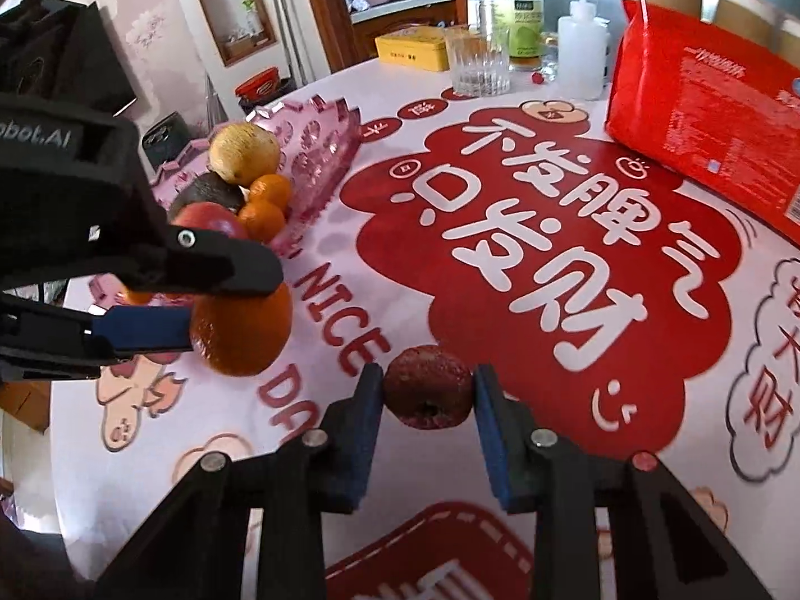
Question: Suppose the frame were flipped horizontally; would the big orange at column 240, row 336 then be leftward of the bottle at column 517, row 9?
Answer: No.

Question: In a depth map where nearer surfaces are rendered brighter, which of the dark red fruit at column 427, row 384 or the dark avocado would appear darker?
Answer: The dark avocado.

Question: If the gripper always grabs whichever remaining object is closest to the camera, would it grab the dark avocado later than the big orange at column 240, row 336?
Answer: Yes.

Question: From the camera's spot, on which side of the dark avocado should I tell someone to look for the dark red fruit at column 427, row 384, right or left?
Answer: Right.

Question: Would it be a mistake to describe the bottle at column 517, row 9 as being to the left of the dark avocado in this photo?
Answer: Yes.

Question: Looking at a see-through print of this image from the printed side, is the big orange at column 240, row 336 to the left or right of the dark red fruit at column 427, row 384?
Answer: Left.

